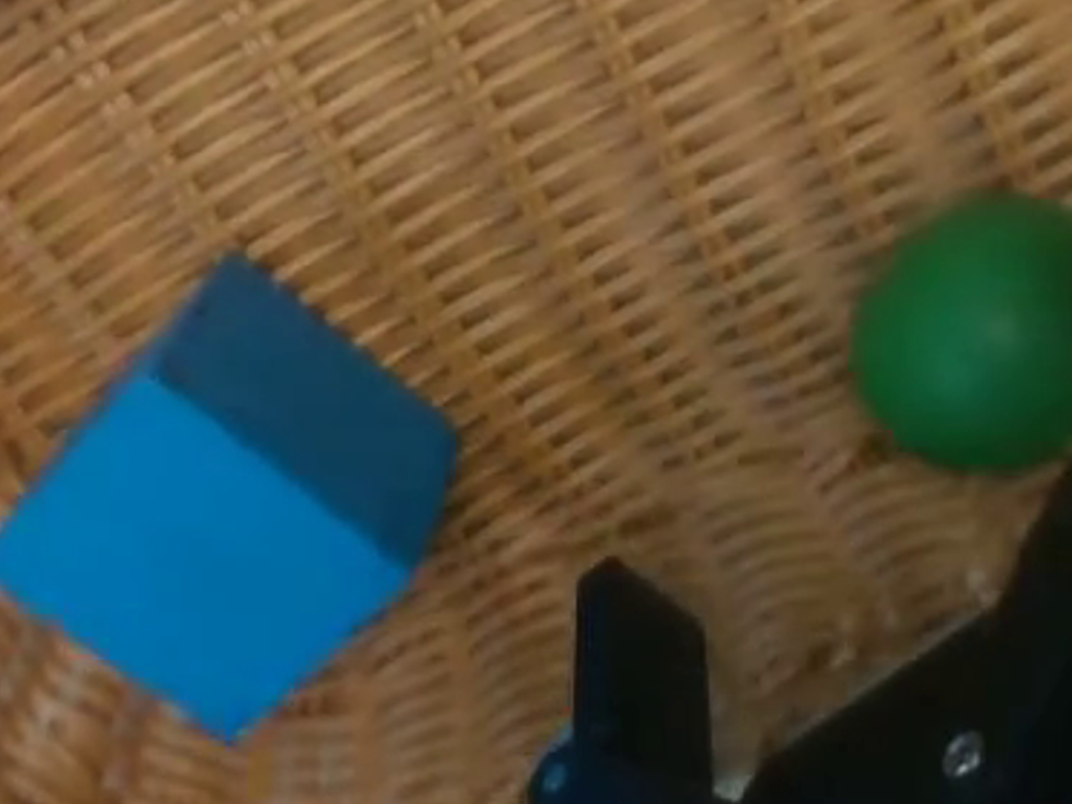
(1) left or right: which way must the green ball shift to be centred horizontally in the frame?
[A] right [B] left
Solution: [B] left
(2) Toward the green ball: must the basket near (589, 168) shift left or right in the frame?
[A] right [B] left
Solution: [A] right
(3) Which lateral direction should the cube near (243, 505) be displaced in so that it is horizontally centred in the frame, the camera remaining stationary?
[A] left [B] right
Solution: [B] right
